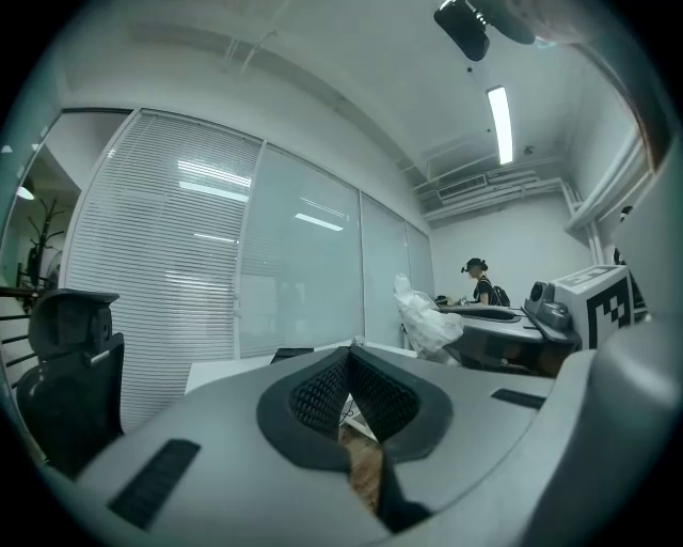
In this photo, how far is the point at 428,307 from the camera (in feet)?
0.466

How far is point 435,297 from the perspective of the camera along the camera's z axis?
307.6 centimetres

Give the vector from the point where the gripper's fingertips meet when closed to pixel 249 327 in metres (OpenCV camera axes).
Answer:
(-0.562, 0.275, 0.734)

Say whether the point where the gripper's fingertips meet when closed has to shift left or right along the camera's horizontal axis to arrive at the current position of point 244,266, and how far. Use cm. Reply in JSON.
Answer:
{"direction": "left", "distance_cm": 59.5}

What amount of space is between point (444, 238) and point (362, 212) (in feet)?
8.080

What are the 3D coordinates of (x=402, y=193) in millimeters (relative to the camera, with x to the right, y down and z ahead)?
(1032, -1356, 2544)

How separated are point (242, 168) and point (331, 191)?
0.792 metres

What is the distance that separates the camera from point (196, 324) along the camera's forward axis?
65.1 centimetres

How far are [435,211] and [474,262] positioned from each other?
5.384ft

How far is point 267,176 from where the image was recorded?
1.015 metres

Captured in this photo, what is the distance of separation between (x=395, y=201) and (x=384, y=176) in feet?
1.343

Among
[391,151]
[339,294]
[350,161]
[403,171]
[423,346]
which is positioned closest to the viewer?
[423,346]

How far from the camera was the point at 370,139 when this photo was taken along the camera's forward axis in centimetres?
210.9

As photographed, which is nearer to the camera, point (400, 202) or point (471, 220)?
point (400, 202)

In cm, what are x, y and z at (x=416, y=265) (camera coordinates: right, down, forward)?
(121.6, -10.6, 253.0)

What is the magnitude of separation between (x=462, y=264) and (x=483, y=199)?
4.355 feet

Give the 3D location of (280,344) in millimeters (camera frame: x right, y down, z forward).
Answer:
(-410, 473, 956)

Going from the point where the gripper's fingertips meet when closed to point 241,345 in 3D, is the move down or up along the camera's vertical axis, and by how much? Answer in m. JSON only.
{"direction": "down", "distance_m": 0.373}

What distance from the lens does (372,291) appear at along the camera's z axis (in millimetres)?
1647

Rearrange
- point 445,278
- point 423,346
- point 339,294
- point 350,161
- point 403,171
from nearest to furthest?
point 423,346 < point 339,294 < point 350,161 < point 403,171 < point 445,278

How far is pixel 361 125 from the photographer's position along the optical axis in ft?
6.150

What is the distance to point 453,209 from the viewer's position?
2.715 metres

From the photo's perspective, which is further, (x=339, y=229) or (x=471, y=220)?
(x=471, y=220)

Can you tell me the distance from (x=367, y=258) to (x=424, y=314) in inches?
60.53

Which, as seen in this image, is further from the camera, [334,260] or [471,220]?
[471,220]

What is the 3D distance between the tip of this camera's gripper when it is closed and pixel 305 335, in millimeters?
1096

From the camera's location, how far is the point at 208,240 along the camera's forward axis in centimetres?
74.3
